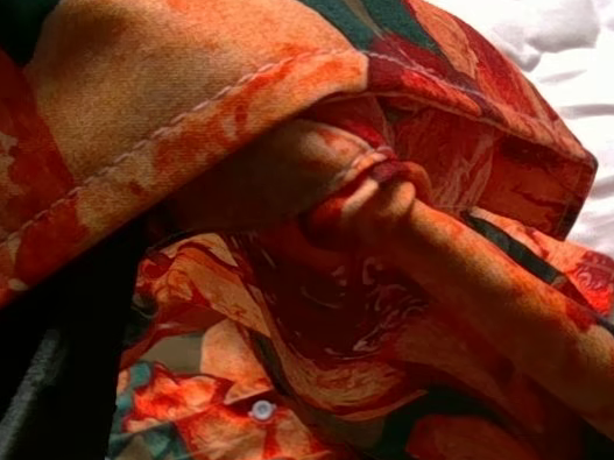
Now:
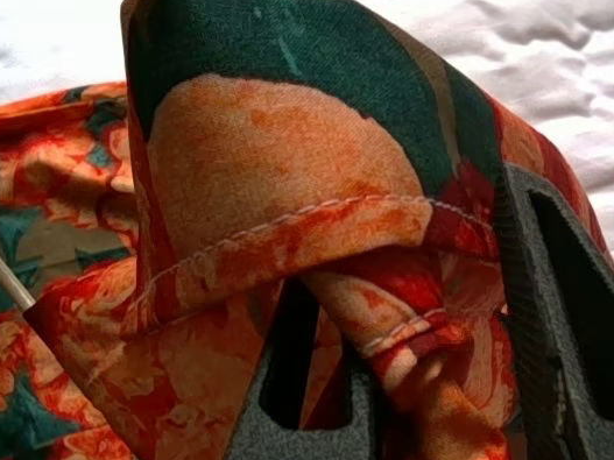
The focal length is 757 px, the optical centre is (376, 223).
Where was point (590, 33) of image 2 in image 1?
[539, 55]
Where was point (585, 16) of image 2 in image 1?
[535, 38]
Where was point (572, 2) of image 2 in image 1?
[522, 25]
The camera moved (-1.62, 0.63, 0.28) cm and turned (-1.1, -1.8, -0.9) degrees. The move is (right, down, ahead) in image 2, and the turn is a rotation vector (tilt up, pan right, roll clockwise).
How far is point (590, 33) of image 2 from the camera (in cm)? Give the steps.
In image 1: (539, 55)
Lens distortion: small
Corrected for the turn = (539, 55) rotated by (1.1, 1.8, 0.9) degrees = (568, 41)
Shift in x = 568 - 590 = -22 px
Pixels from centre = 568 - 376 = 192 px
Depth = (focal length · move right - pixels from centre · move ahead) / shift = (757 · (-1.62) - 192 · 0.28) / (-22) = (-1226.34 - 53.76) / (-22) = -1280.1 / (-22) = 58.2 cm
